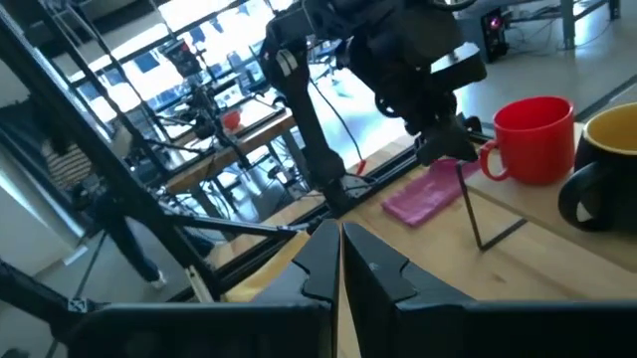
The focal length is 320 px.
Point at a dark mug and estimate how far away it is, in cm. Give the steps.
Position in the image: (600, 187)
Edges: (597, 115), (597, 230)
Size in the image = 230 - 115 = 115 px
Actual size ≈ 11.3 cm
Distance from the camera = focal length * actual size / size in the image = 320 * 11.3 / 115 = 31.4 cm
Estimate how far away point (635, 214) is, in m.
0.292
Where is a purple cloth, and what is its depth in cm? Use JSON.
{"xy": [432, 192], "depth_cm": 71.8}
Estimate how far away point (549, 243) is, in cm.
51.0
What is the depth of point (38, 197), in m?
3.897
